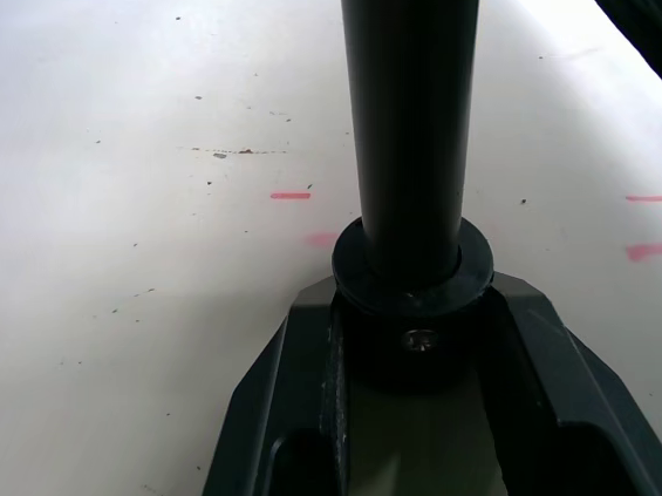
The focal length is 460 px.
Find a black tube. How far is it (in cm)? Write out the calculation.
Pixel: (405, 172)
Endpoints: (354, 124), (468, 124)
Span in the image = 468 - 354 = 114 px
True span ~ 1.5 cm
Depth = focal length * true span / span in the image = 460 * 1.5 / 114 = 6.1 cm
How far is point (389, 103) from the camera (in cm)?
5.8
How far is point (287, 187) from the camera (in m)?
0.13
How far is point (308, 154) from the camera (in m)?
0.14
